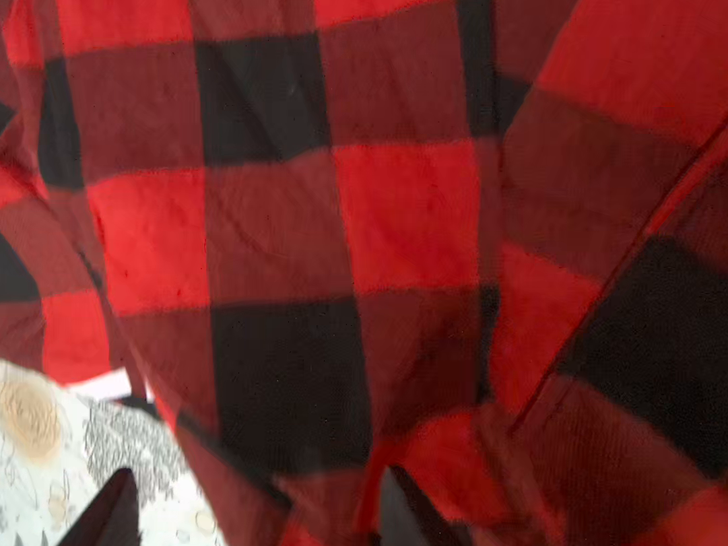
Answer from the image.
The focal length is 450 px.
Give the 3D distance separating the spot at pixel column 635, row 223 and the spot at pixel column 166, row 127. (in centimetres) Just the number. 12.8
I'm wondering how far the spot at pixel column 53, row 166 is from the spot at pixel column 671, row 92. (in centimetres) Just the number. 17.3
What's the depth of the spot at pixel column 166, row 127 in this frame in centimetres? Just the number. 12.4
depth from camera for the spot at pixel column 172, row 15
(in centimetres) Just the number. 12.2
